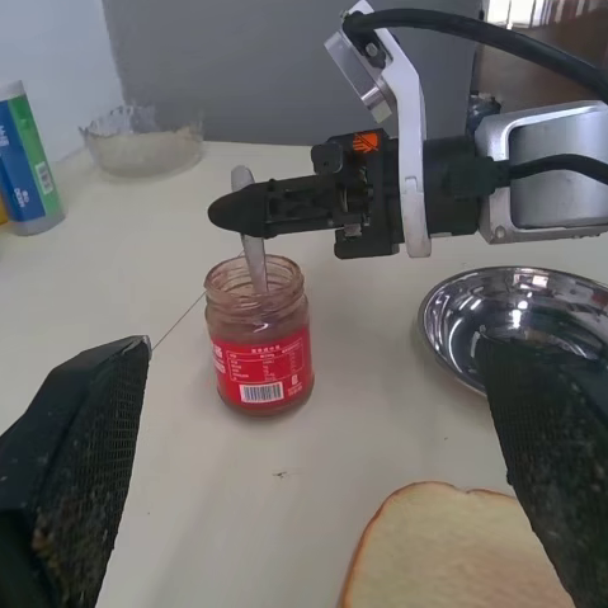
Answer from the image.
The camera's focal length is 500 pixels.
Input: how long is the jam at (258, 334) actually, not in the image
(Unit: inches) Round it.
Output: It's 3in long.
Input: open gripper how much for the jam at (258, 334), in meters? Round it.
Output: Just about 0.05m.
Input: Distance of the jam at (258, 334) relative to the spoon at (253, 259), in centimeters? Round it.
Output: About 4cm.
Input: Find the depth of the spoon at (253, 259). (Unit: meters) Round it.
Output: It's roughly 0.26m from the lens.
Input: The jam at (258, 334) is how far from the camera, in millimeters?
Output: Close to 249mm.
